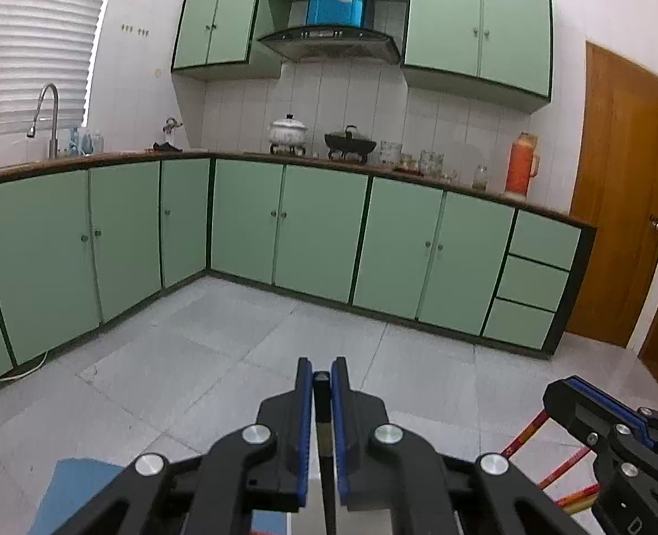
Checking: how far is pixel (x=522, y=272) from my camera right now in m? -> 1.53 m
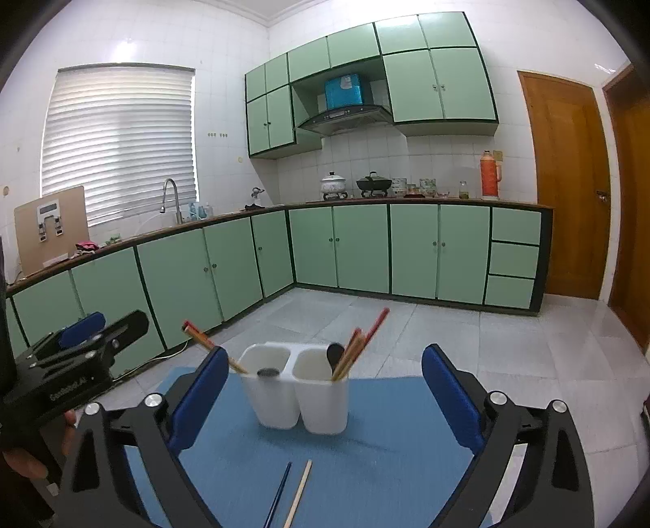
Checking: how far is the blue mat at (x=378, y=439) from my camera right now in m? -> 0.30 m
